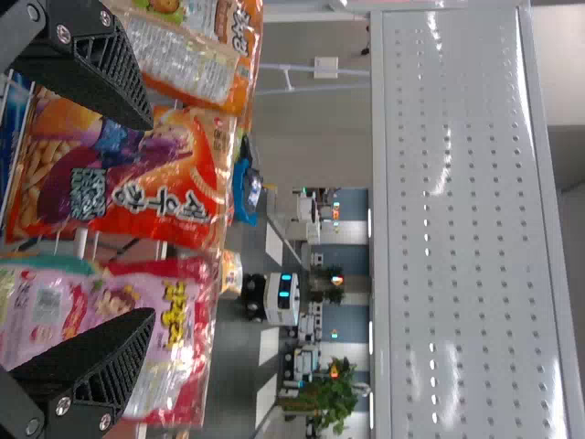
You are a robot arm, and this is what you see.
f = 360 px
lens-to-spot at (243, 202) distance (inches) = 64.3
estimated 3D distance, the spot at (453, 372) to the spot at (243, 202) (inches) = 53.5
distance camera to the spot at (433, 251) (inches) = 15.0
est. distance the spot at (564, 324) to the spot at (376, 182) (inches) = 9.2
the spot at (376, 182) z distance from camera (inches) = 15.8
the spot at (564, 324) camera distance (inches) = 13.9
